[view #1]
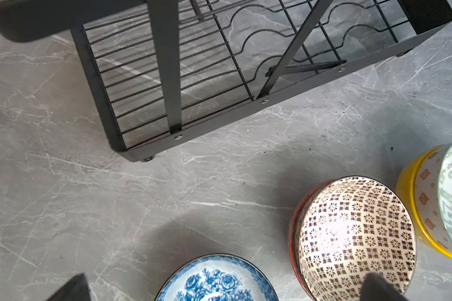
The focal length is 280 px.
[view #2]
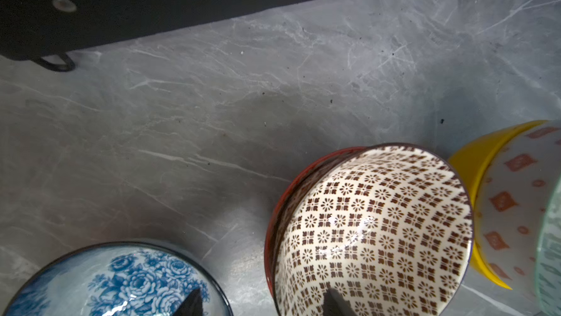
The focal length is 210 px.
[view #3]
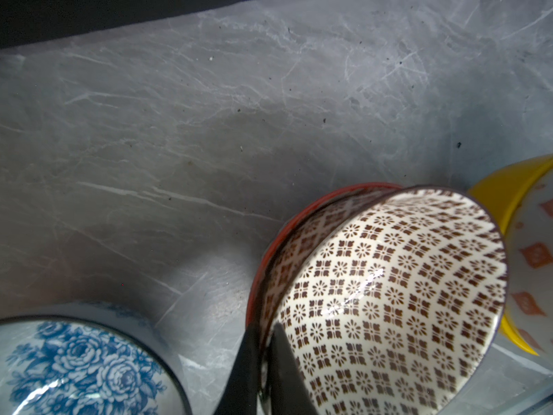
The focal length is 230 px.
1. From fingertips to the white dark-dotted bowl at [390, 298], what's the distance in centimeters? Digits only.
8.2
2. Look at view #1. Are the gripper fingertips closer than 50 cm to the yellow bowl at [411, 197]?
Yes.
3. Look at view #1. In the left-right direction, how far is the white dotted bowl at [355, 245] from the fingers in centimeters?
14.3 right
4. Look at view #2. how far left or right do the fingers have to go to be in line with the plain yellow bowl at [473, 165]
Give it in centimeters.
14.4 right
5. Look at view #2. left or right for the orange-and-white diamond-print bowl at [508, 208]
right
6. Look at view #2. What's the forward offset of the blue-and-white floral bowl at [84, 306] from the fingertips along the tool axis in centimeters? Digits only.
3.1
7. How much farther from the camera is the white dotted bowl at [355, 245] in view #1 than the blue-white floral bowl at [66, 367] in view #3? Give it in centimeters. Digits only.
16.9
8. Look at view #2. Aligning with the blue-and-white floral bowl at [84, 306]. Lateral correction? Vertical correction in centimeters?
11.9 left and 4.6 down
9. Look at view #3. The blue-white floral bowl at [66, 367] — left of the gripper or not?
Yes.
